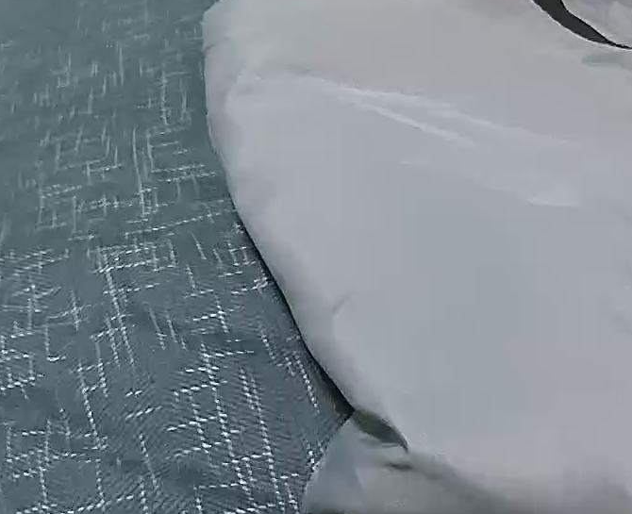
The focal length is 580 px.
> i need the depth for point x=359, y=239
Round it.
15cm
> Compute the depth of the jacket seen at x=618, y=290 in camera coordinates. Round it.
15cm
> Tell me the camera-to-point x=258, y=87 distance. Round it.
20cm
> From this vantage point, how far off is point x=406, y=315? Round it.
14cm
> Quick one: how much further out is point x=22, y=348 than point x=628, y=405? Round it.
3cm
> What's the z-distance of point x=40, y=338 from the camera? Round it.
15cm
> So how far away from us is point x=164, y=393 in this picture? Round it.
14cm
